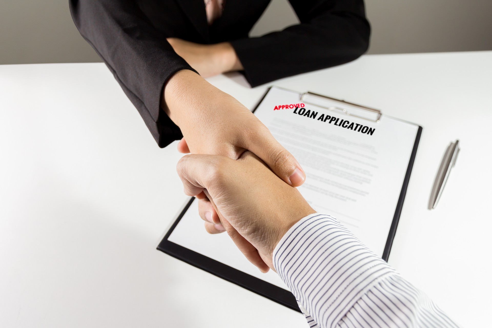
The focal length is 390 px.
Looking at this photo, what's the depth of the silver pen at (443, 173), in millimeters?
491mm

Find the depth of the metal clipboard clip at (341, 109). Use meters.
0.568m

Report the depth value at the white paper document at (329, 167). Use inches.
19.2in

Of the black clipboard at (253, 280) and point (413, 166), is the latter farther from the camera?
yep

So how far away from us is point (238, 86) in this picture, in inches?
23.9in

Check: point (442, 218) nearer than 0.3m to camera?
nope

